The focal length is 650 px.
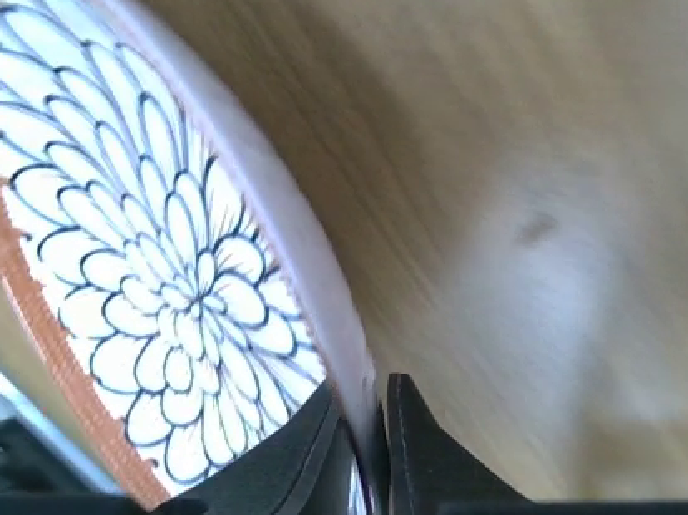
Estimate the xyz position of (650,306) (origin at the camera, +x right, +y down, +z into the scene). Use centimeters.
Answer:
(9.6, 1.5, 19.5)

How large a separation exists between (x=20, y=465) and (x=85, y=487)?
3.4 centimetres

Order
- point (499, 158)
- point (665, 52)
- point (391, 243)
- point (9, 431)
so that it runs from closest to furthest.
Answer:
point (665, 52) < point (499, 158) < point (391, 243) < point (9, 431)

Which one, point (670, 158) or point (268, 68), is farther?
point (268, 68)

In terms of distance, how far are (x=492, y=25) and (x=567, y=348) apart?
4.14 inches

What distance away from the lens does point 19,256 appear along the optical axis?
0.835 feet

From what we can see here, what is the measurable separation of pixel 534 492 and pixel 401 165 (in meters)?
0.14

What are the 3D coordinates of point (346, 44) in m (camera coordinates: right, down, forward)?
(0.001, -0.061, 0.191)

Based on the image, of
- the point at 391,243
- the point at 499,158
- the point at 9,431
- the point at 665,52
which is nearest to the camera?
the point at 665,52

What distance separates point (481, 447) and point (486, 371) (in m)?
0.04

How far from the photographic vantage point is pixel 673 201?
7.04 inches

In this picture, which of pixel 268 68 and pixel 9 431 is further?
pixel 9 431

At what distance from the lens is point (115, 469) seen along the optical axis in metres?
0.25

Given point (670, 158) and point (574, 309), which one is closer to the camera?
point (670, 158)

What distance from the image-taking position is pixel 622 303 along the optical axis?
0.650ft

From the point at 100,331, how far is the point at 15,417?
5.17 inches

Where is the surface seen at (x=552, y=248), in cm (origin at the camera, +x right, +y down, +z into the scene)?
(6.5, -0.3, 19.8)

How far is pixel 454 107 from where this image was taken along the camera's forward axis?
0.618 feet

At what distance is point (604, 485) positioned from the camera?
0.767 feet

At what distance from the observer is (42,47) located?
0.20 m

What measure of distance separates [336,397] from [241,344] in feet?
0.30

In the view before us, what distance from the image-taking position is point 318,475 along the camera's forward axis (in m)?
0.09

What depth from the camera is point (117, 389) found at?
0.829 ft
